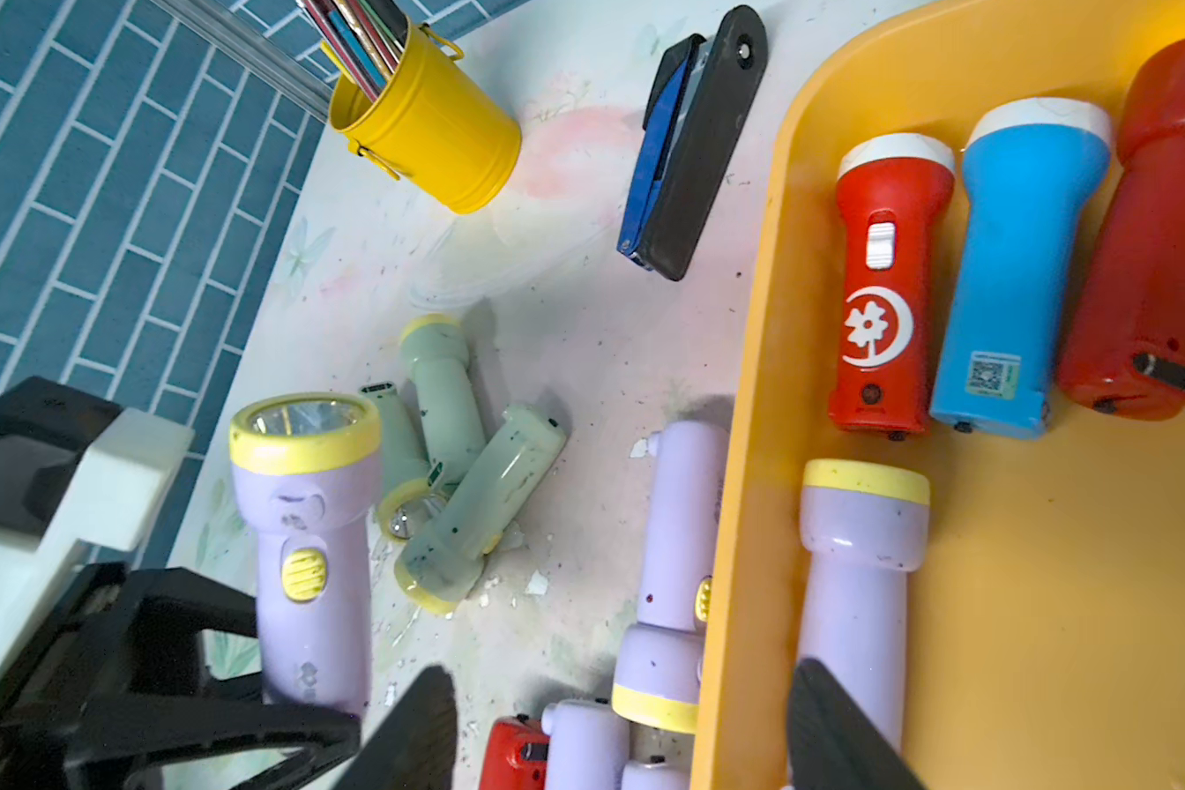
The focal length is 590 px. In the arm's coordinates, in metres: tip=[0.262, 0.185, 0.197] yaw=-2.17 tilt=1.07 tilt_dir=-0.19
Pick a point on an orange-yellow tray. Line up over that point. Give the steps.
Orange-yellow tray: at (1175, 619)
Where the gripper would land: (865, 682)
Error right in the image: about 0.090 m
Error up in the image: about 0.018 m
Image right, in the arm's axes = (cos(yaw), sin(yaw)) = (cos(-2.17), sin(-2.17)) = (-0.564, -0.826)
Image up, in the arm's axes = (-sin(yaw), cos(yaw)) = (0.826, -0.564)
Move = error right * image right + error up * image up = 0.090 * (-0.564, -0.826) + 0.018 * (0.826, -0.564) = (-0.036, -0.084) m
Target = tip + move = (0.262, 0.185) + (-0.036, -0.084) = (0.226, 0.101) m
Length of the move = sqrt((-0.036)^2 + (-0.084)^2) = 0.091 m
Lined up before moving (within 0.02 m)? 0.091 >= 0.02, so no
